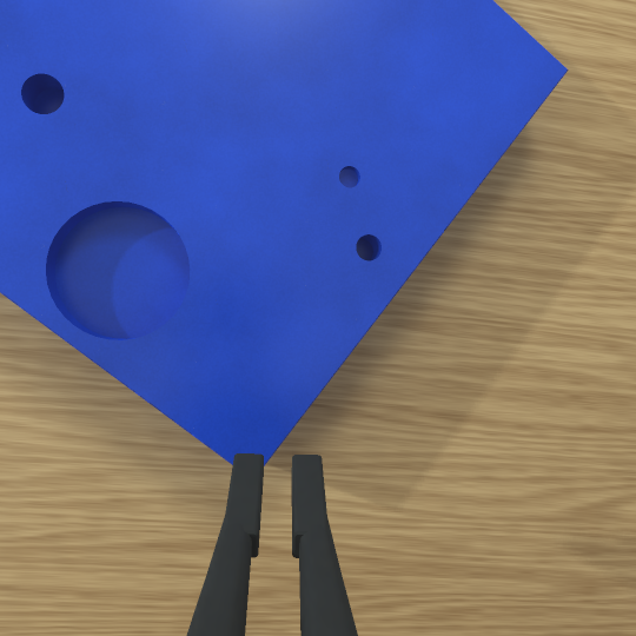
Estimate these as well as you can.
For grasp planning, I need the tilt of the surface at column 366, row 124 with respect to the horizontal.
About 0 deg

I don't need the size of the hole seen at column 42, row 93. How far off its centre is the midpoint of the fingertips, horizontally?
About 0.132 m

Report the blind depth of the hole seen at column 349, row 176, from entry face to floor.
About 0.004 m

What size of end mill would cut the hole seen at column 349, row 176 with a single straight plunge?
About 0.007 m

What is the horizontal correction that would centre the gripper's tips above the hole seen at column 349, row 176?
About 0.092 m

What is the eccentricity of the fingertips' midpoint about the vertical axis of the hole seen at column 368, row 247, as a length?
About 0.073 m

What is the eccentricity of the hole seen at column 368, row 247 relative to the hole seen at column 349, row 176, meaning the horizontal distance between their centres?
About 0.025 m

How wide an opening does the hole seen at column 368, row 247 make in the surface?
About 0.009 m

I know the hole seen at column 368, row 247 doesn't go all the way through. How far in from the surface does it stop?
About 0.011 m

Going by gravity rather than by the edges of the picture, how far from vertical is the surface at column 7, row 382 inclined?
About 90 deg

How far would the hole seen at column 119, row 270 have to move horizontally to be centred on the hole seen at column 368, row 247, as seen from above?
About 0.083 m

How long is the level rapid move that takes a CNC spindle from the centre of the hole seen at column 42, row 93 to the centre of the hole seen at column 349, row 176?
About 0.102 m

